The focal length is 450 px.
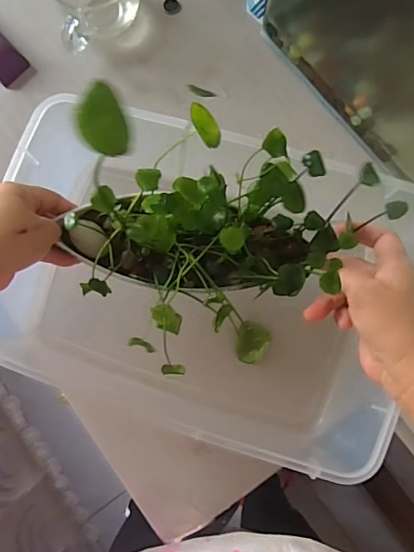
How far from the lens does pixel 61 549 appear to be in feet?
3.20

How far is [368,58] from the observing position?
0.52 m

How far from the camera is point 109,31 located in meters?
0.54

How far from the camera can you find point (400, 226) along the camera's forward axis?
0.40 m

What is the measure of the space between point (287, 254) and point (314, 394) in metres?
0.17

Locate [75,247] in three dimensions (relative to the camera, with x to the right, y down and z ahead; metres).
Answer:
(-0.122, -0.026, 0.400)

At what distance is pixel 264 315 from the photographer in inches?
19.15

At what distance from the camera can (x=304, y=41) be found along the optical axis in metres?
0.52

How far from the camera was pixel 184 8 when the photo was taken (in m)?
0.56

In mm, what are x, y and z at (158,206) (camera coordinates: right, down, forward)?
(-39, -52, 338)

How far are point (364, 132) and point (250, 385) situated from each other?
0.995ft

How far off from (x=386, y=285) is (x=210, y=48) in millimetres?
379

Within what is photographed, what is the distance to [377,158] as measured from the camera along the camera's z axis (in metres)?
0.52

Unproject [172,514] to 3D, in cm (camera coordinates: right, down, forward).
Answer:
(-3.9, 25.1, 47.4)

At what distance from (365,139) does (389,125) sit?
0.03 meters

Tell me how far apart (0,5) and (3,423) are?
895 millimetres

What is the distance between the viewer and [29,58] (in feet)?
1.77
